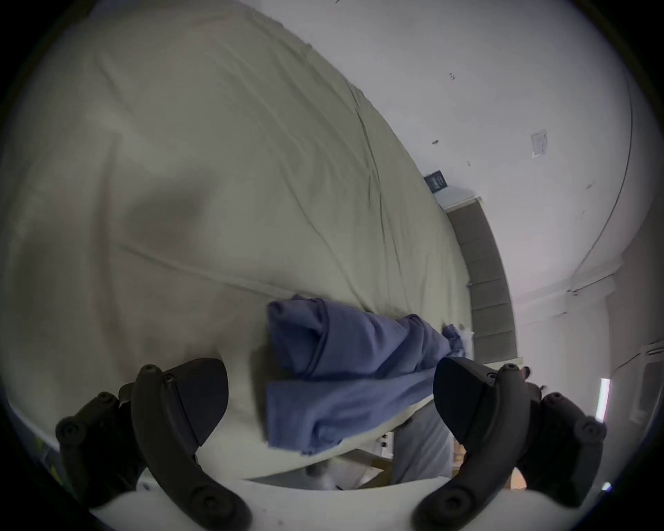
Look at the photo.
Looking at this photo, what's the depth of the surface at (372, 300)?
~8.6 in
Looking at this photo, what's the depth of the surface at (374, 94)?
~28.7 in
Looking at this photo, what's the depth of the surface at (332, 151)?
~8.9 in
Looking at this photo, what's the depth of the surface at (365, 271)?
~8.6 in
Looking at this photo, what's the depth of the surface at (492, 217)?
~53.7 in
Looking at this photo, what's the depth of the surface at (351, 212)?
~8.9 in
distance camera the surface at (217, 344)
~3.5 in
